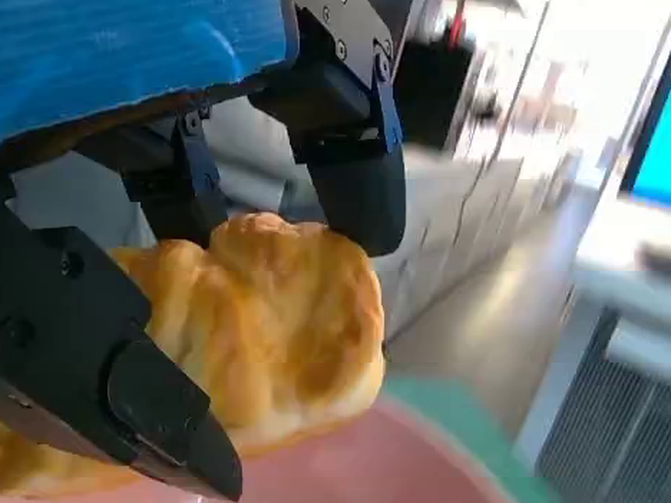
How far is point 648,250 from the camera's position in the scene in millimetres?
1085

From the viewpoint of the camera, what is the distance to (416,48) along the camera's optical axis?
1782 mm

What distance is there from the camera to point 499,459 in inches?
16.84

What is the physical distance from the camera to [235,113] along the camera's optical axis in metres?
0.848

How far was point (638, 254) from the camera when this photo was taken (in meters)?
1.047

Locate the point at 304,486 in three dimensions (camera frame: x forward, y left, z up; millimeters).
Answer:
(266, 15, -110)

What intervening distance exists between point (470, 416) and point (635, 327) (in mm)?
597

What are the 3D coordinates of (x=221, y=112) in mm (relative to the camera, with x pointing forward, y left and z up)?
(844, 175, 213)

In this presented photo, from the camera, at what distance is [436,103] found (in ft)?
5.828

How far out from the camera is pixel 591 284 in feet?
3.063

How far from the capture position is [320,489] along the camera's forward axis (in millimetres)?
266

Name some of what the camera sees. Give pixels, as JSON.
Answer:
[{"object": "bread", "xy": [251, 333]}, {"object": "bowl", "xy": [416, 497]}]
